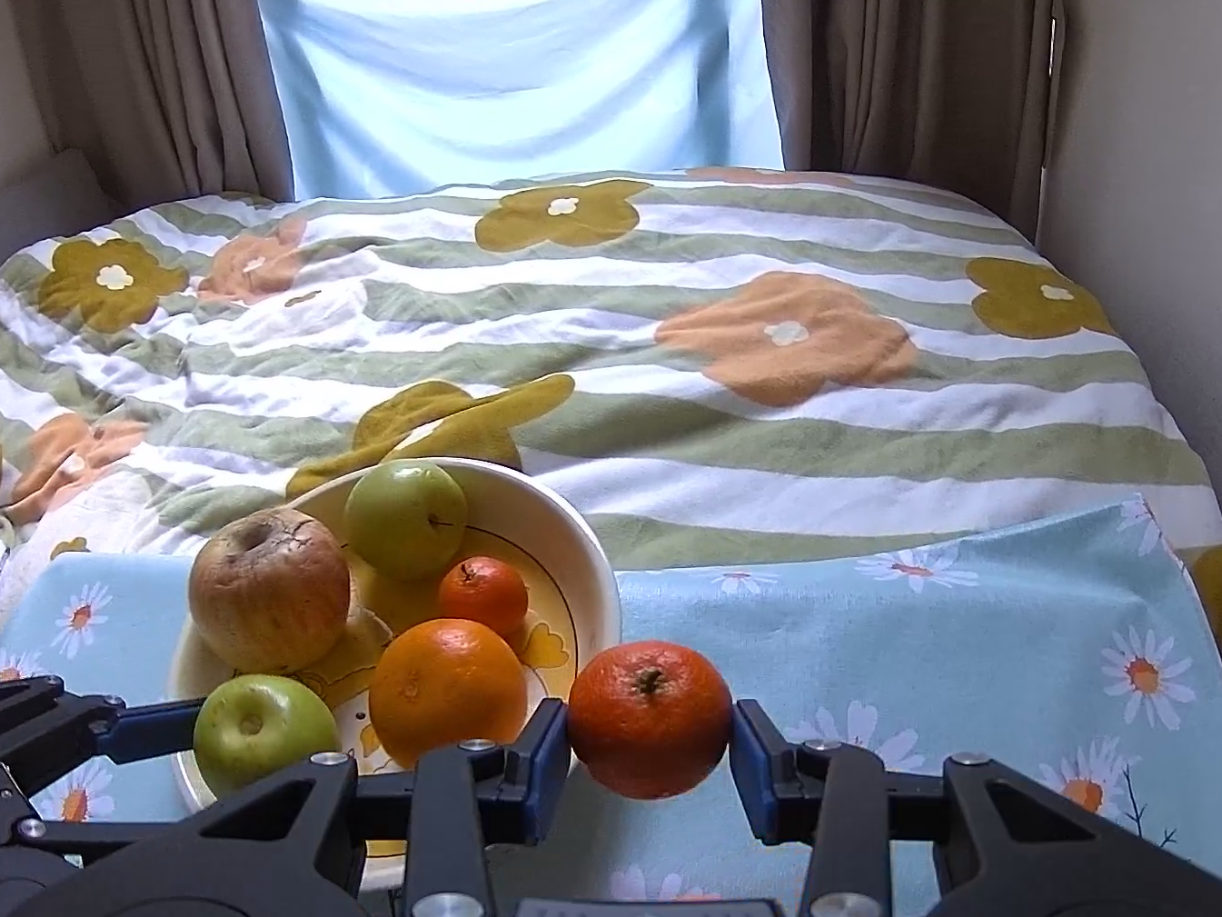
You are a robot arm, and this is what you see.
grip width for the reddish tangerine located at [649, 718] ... 33 mm
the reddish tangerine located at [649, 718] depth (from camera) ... 129 mm
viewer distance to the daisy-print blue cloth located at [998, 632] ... 272 mm
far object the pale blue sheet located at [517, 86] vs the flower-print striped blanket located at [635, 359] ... the pale blue sheet
